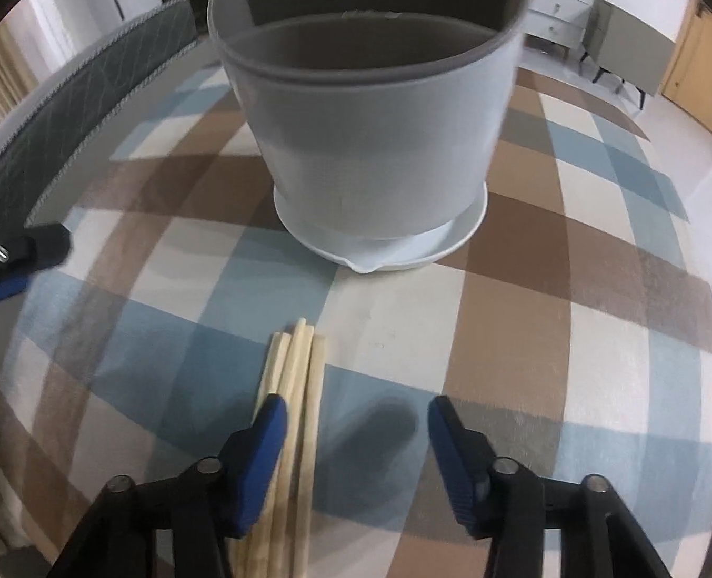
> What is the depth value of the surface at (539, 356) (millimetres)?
136 mm
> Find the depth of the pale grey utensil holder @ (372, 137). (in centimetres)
8.6 cm
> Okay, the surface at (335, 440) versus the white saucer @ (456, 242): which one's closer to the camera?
The surface at (335, 440)
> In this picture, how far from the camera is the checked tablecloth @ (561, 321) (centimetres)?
14.3 cm
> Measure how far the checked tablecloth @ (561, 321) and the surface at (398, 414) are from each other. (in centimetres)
9.7 cm
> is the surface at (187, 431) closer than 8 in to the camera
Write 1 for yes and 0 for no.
1
